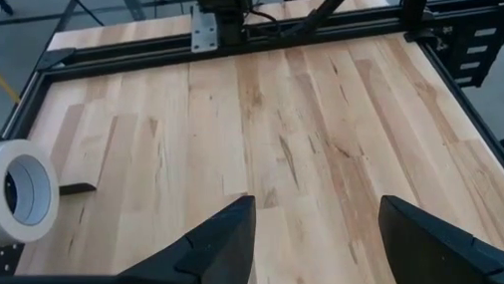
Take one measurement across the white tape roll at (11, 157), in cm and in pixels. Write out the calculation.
True size ≈ 11.0 cm
Edges: (15, 141), (15, 242)
Apparent size = 242 - 141 = 101 px
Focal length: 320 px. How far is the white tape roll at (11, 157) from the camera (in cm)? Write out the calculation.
Depth = focal length · true size / apparent size = 320 · 11.0 / 101 = 34.9 cm
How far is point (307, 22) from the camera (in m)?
0.64
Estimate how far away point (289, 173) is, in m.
0.47
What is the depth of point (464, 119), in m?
0.52
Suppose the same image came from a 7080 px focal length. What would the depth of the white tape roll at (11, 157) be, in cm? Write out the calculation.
Depth = focal length · true size / apparent size = 7080 · 11.0 / 101 = 771.1 cm
